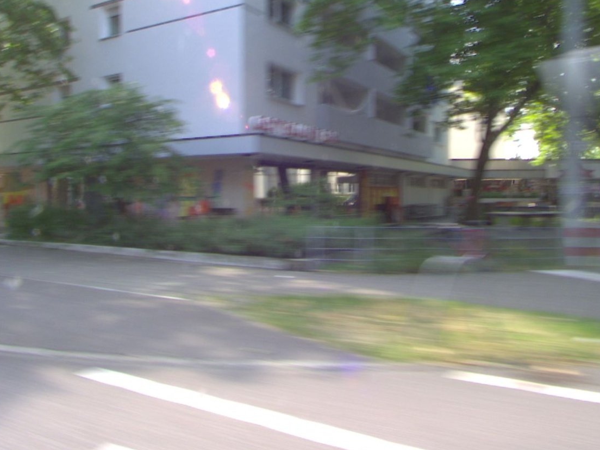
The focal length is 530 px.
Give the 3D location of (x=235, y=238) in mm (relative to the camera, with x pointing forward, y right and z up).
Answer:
(11032, -1360, -258)

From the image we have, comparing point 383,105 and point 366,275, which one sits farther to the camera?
point 383,105

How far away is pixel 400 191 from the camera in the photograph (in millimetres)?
31428

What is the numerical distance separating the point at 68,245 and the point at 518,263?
427 inches

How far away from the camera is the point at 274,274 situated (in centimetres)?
994

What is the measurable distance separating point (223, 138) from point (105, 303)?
9.50 metres

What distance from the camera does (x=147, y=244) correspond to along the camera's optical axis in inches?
483

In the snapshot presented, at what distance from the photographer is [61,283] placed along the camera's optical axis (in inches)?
355

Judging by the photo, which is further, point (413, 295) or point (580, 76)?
point (413, 295)

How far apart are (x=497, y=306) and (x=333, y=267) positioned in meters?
3.95

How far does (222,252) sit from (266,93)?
31.1ft

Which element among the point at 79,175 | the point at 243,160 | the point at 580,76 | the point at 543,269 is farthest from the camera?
the point at 243,160

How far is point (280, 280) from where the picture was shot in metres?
9.28

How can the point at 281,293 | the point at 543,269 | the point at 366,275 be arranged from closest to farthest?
the point at 281,293 → the point at 366,275 → the point at 543,269

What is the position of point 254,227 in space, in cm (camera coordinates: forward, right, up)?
(1106, -95, -5)

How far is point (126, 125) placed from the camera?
1264 centimetres

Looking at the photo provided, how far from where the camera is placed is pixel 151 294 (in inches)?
321

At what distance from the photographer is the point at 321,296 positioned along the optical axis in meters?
7.49

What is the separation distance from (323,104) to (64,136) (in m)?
15.4

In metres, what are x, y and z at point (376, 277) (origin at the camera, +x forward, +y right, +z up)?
(9.84, 1.39, -0.92)

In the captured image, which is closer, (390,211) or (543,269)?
(543,269)

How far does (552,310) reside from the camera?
720cm

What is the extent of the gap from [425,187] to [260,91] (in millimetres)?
19627
